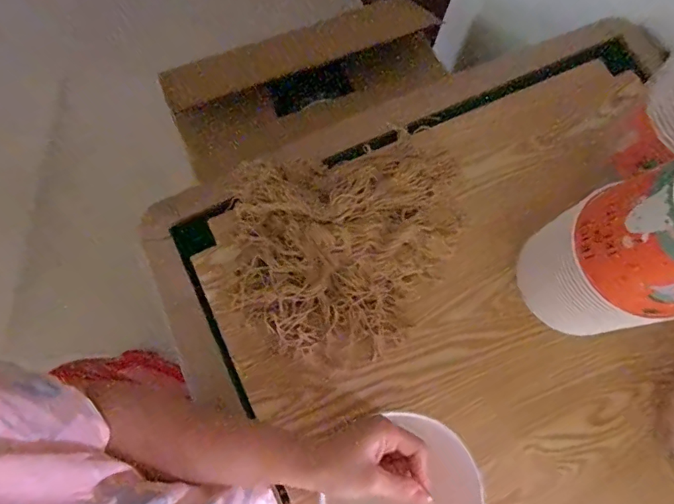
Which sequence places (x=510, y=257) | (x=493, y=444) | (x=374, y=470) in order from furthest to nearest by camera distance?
(x=510, y=257)
(x=493, y=444)
(x=374, y=470)

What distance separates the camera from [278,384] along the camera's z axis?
2.000ft

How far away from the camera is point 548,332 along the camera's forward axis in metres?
0.644

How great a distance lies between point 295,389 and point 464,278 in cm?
28.4

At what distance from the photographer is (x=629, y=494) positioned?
1.951ft

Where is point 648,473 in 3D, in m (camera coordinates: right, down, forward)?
(0.411, 0.293, 0.598)

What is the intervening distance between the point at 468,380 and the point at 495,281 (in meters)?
0.147

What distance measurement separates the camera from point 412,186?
65.6 cm

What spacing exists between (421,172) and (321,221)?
7.06 inches

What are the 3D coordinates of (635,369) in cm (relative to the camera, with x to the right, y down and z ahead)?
(41.3, 16.3, 62.7)

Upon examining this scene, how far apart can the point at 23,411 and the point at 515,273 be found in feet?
1.950

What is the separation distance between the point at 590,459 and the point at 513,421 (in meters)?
0.112

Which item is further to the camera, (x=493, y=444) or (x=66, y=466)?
(x=493, y=444)

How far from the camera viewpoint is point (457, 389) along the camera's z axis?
61.5 centimetres

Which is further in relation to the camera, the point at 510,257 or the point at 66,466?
the point at 510,257

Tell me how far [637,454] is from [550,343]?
0.176 m

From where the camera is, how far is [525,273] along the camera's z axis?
0.655m

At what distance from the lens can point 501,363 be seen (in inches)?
24.82

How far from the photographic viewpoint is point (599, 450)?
23.82 inches

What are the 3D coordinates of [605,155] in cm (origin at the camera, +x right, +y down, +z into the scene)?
(41.0, -14.7, 69.3)

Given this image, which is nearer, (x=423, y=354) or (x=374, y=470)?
(x=374, y=470)

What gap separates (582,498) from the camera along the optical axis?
59.1cm

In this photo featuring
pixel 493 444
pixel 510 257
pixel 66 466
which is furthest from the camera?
pixel 510 257
